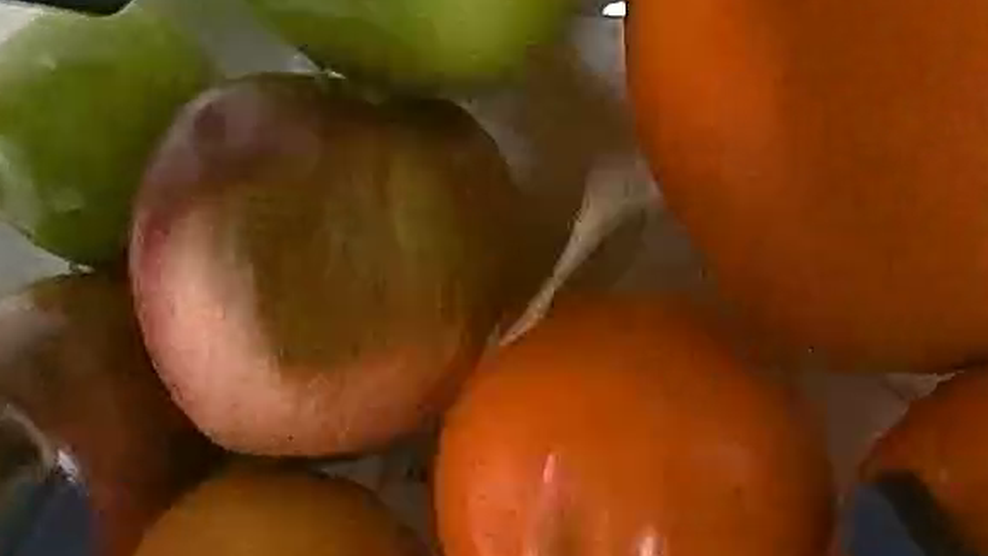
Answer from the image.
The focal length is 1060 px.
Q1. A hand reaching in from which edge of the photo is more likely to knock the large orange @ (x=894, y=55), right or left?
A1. right

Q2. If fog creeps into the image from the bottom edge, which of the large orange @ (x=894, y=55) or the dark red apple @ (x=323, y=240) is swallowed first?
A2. the dark red apple

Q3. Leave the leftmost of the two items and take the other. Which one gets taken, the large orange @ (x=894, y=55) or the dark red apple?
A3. the large orange

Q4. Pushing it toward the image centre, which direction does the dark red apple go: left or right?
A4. right

